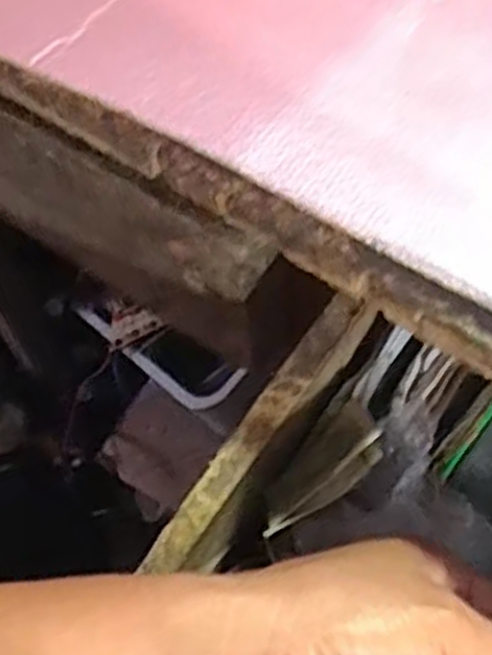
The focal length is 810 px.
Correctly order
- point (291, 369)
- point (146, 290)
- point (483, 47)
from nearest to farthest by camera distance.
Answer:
point (483, 47)
point (291, 369)
point (146, 290)

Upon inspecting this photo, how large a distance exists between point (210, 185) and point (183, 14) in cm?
7.6

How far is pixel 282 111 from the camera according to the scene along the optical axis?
27.0cm

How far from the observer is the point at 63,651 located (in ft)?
0.845

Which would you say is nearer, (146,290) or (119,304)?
(146,290)

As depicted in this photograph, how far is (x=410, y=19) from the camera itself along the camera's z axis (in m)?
0.305

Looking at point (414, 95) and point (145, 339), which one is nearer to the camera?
point (414, 95)

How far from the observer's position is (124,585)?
0.901 ft

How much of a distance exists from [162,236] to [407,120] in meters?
0.161

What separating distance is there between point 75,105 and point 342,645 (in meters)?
0.208

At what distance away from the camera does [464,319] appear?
0.813 ft

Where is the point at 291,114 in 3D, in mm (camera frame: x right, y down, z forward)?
(16, -71, 270)

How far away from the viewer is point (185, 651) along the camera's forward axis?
25.7 cm

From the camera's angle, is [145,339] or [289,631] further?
[145,339]

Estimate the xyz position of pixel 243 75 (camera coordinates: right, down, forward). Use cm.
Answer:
(0.0, -8.5, 27.6)

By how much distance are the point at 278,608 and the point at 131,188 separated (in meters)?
0.208

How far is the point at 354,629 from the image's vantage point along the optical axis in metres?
0.259

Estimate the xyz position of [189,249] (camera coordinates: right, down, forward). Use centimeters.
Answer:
(-2.6, -3.7, 39.1)

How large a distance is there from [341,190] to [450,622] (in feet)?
0.485

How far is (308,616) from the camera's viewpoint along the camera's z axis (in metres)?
0.259

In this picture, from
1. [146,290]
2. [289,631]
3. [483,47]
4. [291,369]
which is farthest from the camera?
[146,290]

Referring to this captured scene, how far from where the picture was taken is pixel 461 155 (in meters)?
0.268

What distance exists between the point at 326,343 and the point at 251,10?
137mm
